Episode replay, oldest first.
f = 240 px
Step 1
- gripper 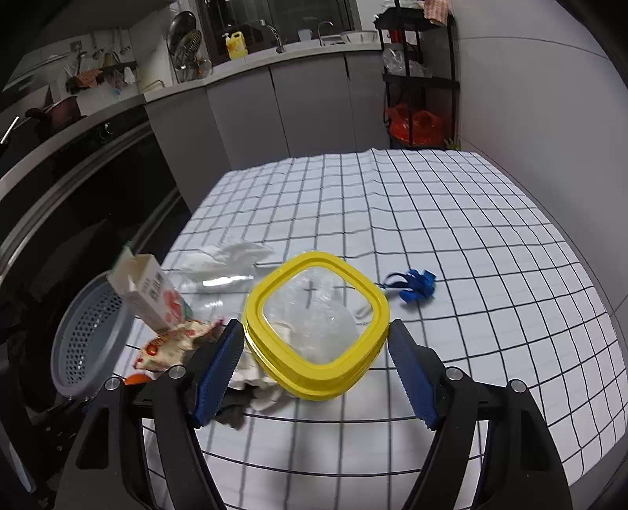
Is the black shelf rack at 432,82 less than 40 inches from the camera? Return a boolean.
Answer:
true
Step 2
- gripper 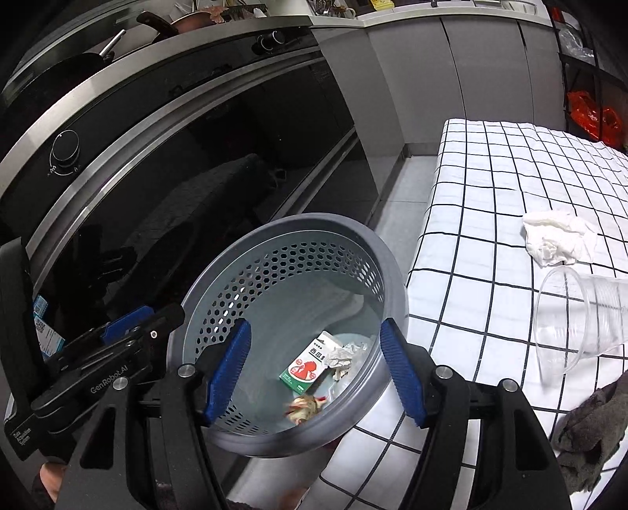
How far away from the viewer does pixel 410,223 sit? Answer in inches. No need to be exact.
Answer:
around 34 inches
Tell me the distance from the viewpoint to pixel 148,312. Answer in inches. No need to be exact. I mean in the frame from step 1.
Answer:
around 8 inches
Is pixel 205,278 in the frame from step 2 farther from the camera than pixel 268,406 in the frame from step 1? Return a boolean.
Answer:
true
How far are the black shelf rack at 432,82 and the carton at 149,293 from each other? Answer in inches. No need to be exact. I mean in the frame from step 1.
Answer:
around 37 inches
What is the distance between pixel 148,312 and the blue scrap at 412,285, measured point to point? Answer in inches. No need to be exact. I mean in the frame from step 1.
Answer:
around 10 inches
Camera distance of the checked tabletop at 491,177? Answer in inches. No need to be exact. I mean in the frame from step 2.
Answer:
around 9 inches
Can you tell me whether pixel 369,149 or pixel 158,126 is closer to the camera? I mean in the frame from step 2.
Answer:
pixel 158,126
